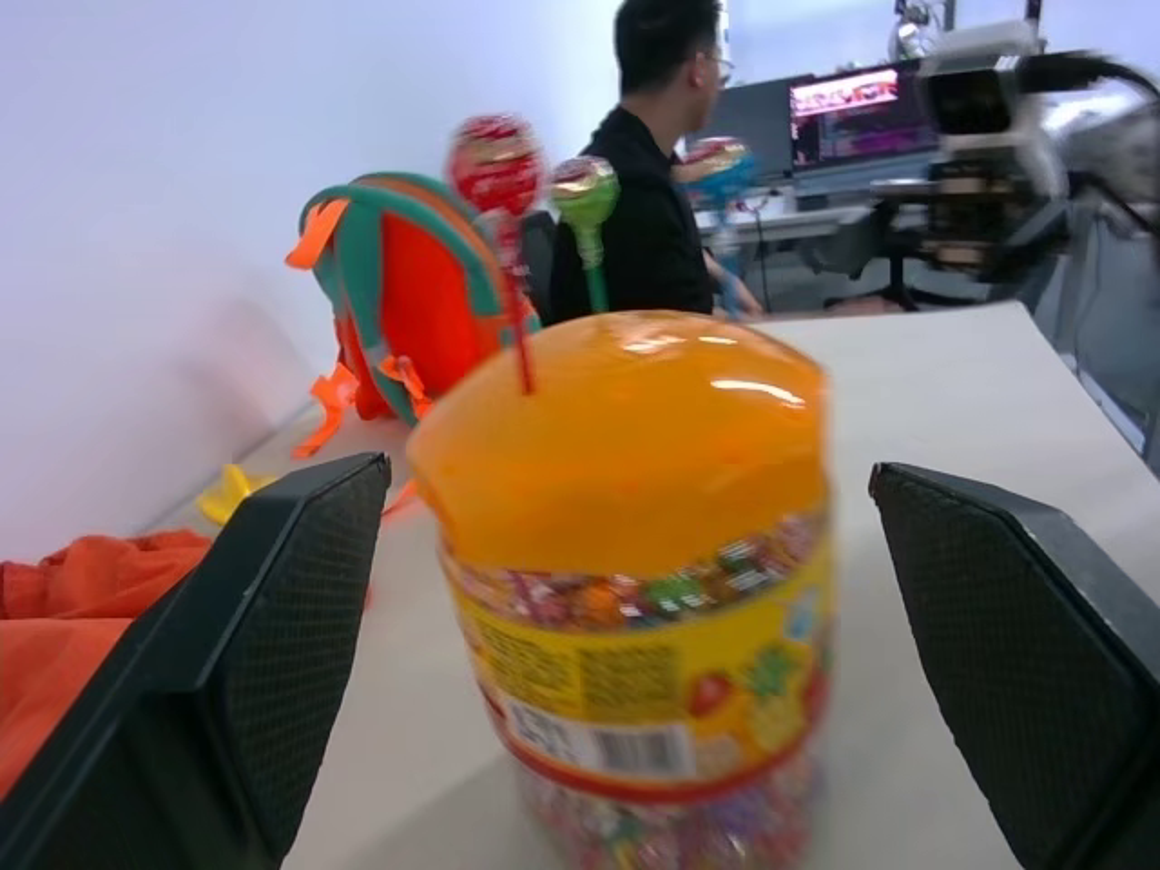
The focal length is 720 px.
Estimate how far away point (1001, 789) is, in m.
0.073
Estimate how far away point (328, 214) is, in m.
0.584
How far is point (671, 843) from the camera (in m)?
0.235
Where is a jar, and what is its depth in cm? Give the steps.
Pixel: (686, 660)
Endpoints: (455, 602), (832, 583)
Size in pixels = √((832 − 455)² + (602 − 583)²) = 377 px
Real size ≈ 11.2 cm
Distance from the camera = focal length × real size ÷ size in pixels = 720 × 11.2 ÷ 377 = 21.4 cm
